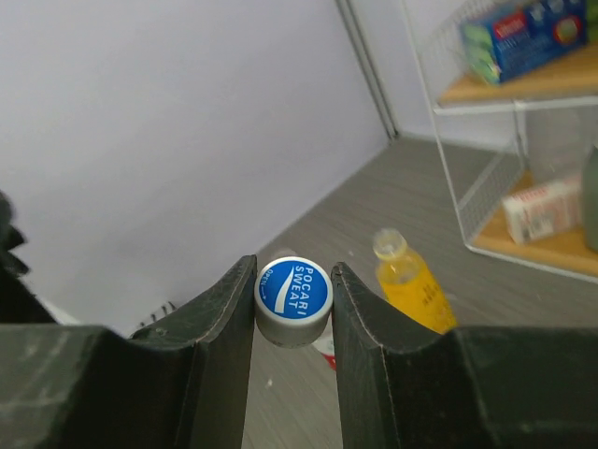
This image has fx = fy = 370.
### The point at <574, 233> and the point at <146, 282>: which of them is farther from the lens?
The point at <146, 282>.

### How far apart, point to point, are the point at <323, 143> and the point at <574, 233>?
About 57.1 centimeters.

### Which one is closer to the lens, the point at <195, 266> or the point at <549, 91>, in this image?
The point at <549, 91>.

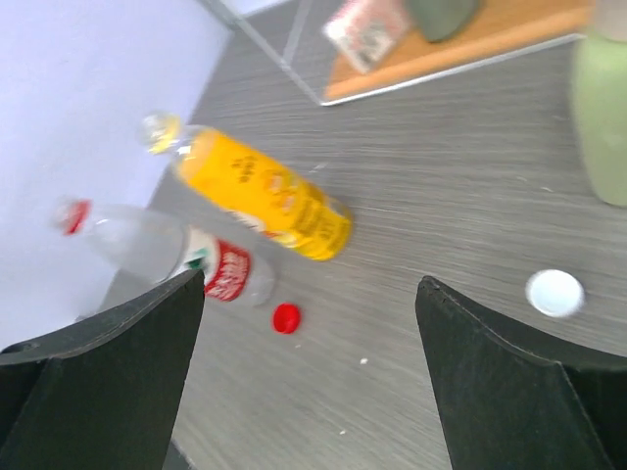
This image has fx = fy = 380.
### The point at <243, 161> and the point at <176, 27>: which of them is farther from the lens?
The point at <176, 27>.

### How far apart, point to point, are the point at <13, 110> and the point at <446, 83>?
About 69.2 centimeters.

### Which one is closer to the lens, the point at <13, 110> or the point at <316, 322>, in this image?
The point at <316, 322>.

